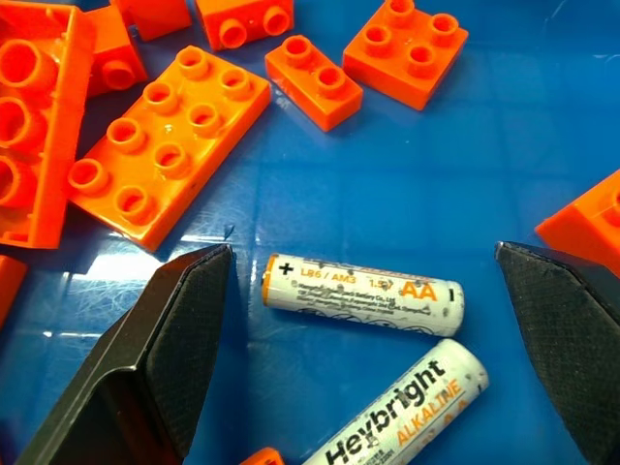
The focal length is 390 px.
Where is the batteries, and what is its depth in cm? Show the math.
Pixel: (363, 295)
Opposite edges: (263, 279), (463, 311)
Size in the image = √((463 - 263)² + (311 - 279)²) = 203 px
Physical size ≈ 4.9 cm
Depth = focal length × physical size / size in the image = 390 × 4.9 / 203 = 9.4 cm
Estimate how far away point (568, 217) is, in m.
0.099
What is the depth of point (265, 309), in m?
0.104
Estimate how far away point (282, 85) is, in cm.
12.9
